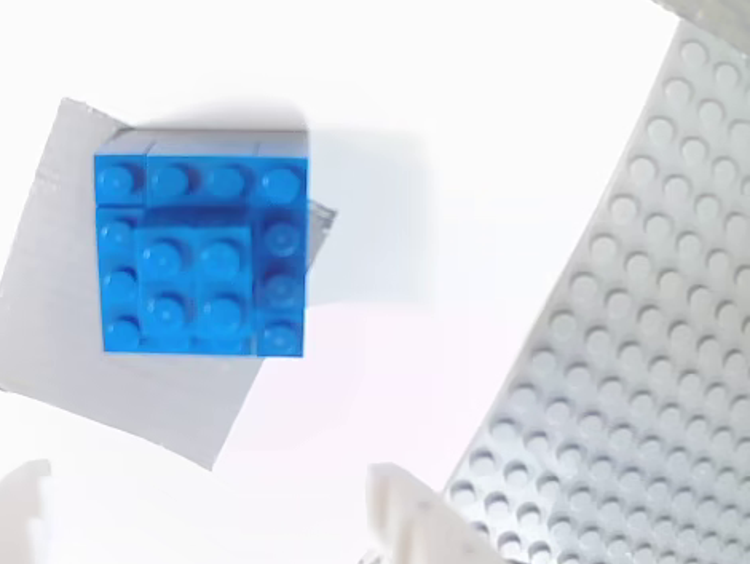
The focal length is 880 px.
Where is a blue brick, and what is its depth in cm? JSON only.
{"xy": [201, 237], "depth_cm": 12.4}
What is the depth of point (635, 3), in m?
0.134
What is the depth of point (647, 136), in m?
0.142
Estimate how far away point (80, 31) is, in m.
0.139
